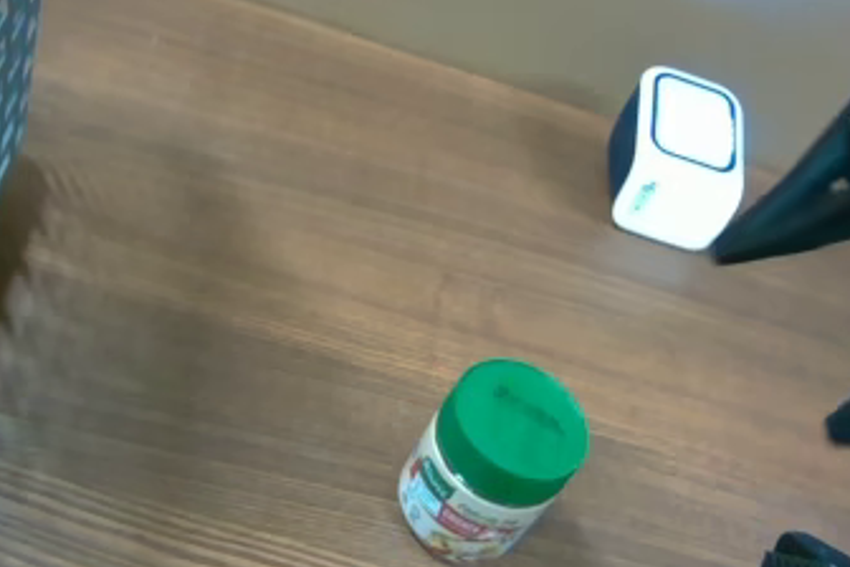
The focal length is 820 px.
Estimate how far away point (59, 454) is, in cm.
39.0
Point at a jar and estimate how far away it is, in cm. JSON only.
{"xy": [499, 451], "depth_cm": 35.4}
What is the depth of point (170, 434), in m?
0.414
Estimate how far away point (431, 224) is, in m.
0.587
